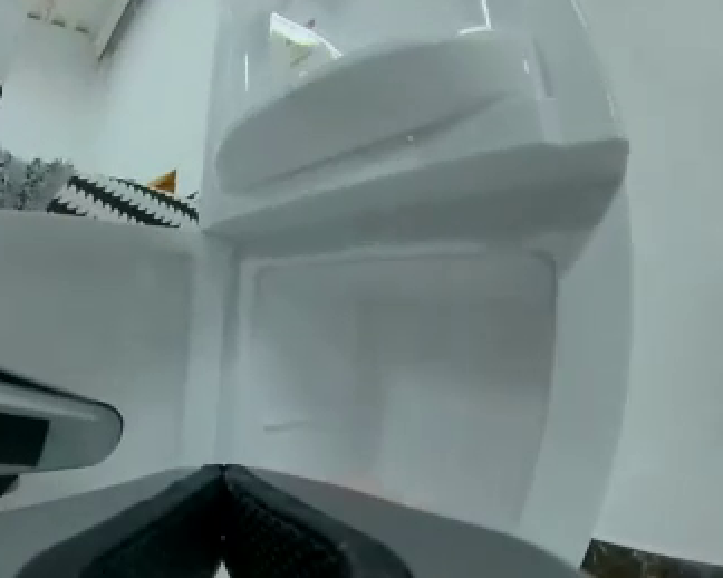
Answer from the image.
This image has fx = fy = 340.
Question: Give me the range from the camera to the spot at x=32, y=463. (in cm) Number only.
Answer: 6.9

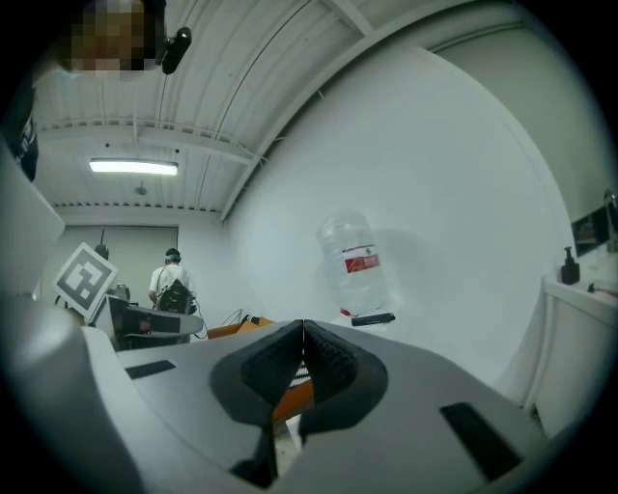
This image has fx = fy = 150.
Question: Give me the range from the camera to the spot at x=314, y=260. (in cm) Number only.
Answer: 112.6

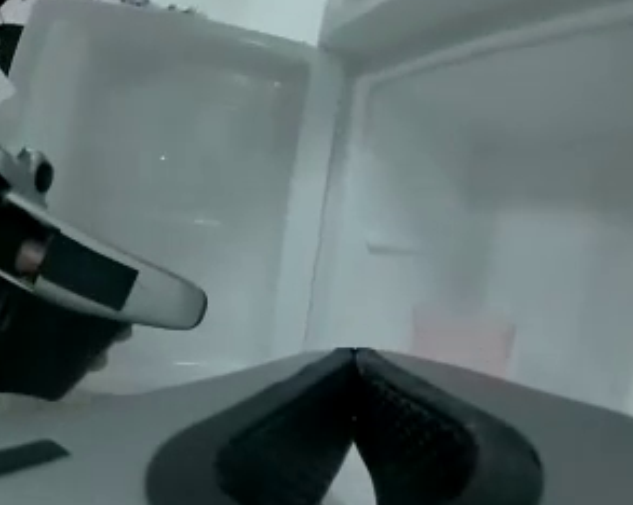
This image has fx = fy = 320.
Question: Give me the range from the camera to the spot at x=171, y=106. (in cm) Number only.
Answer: 27.2

